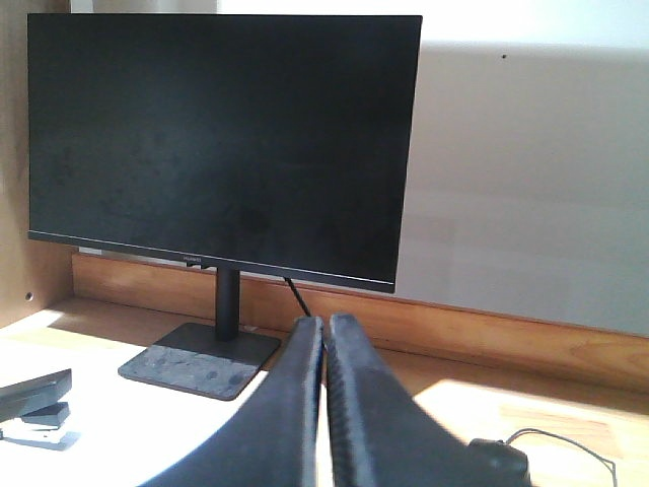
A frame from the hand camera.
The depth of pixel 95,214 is 71.7 cm.
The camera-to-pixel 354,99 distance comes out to 59.8 cm.
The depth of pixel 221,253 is 67.5 cm.
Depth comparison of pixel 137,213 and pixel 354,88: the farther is pixel 137,213.
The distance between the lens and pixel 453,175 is 102.0 cm.
